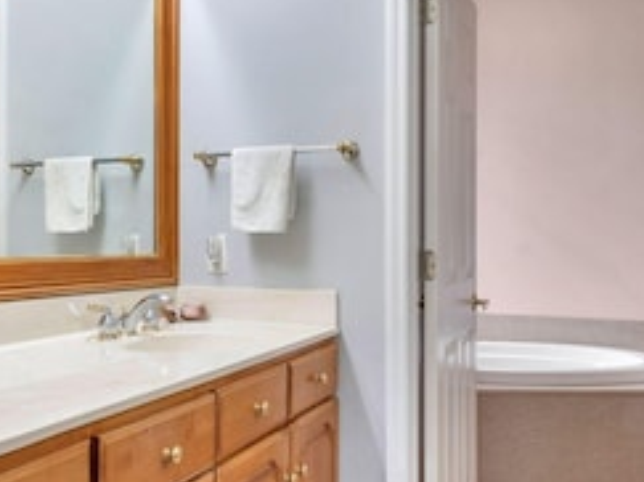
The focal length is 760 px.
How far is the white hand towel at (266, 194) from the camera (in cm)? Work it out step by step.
Opposite edges: (263, 146), (262, 234)
Actual size ≈ 23.5 cm
Size in pixels = sqrt((263 - 262)^2 + (234 - 146)^2) = 88 px
Distance = focal length * actual size / size in pixels = 760 * 23.5 / 88 = 203.0 cm
